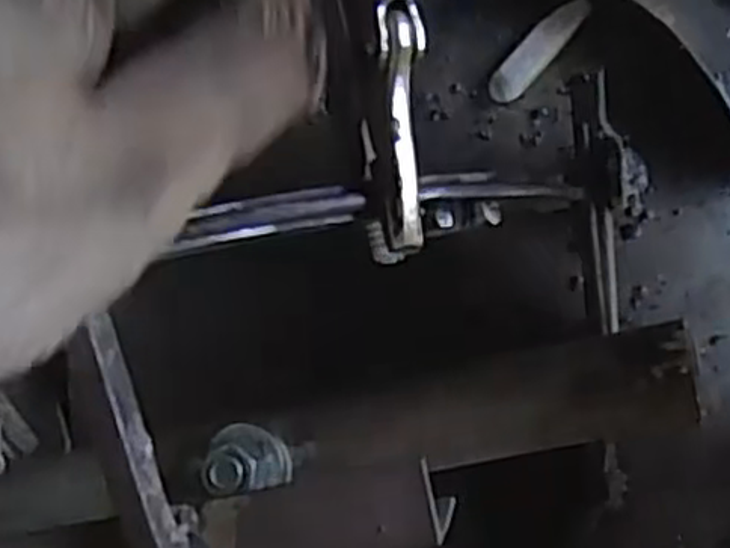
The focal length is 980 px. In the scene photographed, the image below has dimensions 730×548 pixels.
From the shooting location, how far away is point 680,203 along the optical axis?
33.1cm

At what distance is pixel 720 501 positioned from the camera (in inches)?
12.83

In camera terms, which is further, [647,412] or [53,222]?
[647,412]

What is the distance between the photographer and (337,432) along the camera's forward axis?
1.099 feet

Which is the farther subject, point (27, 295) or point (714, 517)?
point (714, 517)

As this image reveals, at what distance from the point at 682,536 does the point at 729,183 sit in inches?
4.91

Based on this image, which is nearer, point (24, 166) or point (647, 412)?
point (24, 166)

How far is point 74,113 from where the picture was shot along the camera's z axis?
171 millimetres

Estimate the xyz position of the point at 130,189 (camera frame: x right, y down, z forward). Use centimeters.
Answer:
(-3.9, -1.4, 17.7)

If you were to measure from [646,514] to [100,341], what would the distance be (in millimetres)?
190

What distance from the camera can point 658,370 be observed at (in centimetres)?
28.8

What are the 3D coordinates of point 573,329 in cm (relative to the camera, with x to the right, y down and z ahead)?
(7.3, 2.0, 33.7)

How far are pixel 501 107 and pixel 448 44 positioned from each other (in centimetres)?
3.1

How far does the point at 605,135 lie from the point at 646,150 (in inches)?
1.34

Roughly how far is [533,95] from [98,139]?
0.207 m

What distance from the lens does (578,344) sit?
0.306 metres

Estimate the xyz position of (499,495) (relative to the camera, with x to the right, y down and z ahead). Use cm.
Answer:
(4.8, 7.8, 34.4)

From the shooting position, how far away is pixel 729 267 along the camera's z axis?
12.78 inches

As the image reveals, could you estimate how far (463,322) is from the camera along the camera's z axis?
35.7 centimetres

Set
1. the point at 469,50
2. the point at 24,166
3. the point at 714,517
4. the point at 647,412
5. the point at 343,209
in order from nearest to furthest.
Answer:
the point at 24,166 → the point at 343,209 → the point at 647,412 → the point at 714,517 → the point at 469,50

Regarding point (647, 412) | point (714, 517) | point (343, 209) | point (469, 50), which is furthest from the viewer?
point (469, 50)

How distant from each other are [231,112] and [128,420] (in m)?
0.111

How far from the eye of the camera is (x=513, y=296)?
1.155 feet
